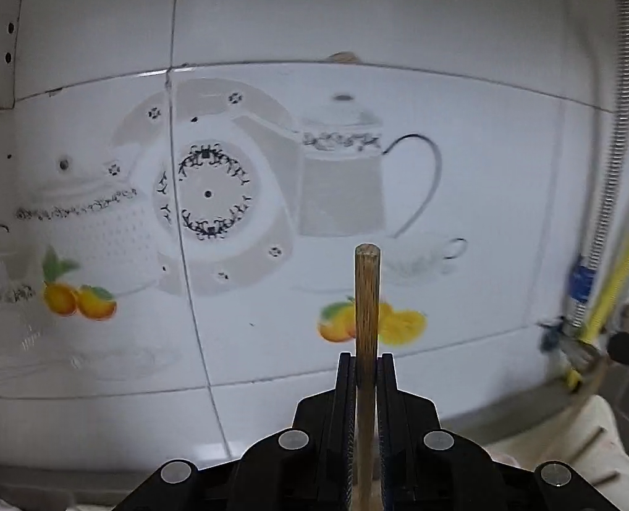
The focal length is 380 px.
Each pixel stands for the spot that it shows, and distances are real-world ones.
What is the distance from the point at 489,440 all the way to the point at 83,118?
52.9 cm

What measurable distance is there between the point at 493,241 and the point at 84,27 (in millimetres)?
376

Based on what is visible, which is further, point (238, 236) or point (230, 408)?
point (230, 408)

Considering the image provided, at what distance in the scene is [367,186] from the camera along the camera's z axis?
0.276 metres

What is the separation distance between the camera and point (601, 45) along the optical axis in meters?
0.264

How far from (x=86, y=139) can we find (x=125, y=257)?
8.9cm

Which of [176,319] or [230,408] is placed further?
[230,408]

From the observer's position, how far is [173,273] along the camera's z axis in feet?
0.878

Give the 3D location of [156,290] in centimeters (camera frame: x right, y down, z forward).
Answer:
(-12.0, 2.5, 26.9)

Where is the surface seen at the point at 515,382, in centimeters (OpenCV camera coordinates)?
(24.7, 16.0, 40.9)

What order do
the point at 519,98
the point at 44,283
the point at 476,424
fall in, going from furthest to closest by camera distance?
1. the point at 476,424
2. the point at 519,98
3. the point at 44,283

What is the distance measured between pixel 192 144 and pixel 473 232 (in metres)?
0.238

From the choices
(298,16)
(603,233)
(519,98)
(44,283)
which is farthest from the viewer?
(603,233)

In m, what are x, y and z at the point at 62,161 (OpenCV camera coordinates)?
(-0.179, -0.066, 0.218)

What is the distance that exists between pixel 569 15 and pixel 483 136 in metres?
0.170

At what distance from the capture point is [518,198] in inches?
12.13

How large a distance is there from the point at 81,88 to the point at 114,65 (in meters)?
0.027

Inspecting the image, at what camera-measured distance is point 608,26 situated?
257 mm

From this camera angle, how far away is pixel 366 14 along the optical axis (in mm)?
227

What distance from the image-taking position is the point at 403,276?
31.1cm

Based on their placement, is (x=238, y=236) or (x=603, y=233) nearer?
(x=238, y=236)

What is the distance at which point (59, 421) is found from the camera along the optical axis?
0.951 ft

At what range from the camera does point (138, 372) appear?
0.953ft
